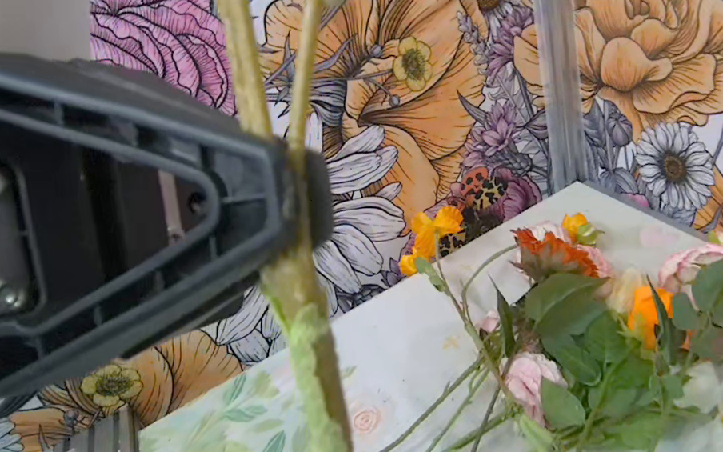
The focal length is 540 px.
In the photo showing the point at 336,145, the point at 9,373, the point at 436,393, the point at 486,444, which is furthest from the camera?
the point at 336,145

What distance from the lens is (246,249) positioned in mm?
95

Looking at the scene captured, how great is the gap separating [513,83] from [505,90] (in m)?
0.017

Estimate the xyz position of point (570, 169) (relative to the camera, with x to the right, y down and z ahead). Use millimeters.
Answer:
(353, -87, 858)

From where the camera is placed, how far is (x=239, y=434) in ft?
2.079

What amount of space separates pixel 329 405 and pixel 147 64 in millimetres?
594

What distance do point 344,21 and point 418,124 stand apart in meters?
0.164

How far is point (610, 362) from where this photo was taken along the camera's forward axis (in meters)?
0.498

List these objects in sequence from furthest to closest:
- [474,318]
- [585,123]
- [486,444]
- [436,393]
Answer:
[585,123] → [474,318] → [436,393] → [486,444]

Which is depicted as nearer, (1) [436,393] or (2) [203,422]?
(1) [436,393]

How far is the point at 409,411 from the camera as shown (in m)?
0.575

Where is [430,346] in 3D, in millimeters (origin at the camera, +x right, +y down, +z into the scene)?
(87, 139, 643)

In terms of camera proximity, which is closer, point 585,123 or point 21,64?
point 21,64

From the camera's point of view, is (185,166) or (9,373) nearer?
(185,166)

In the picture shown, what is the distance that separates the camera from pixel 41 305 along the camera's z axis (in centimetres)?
12.1

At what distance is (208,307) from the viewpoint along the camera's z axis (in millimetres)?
106

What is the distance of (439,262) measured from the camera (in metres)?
0.718

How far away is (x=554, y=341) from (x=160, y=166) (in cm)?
52.0

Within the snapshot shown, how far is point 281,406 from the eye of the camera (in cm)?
64.5

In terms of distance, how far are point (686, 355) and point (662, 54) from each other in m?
0.365

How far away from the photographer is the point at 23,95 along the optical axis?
11.3cm

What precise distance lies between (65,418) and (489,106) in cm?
67.5

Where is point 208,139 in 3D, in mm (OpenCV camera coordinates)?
(-25, -13, 96)
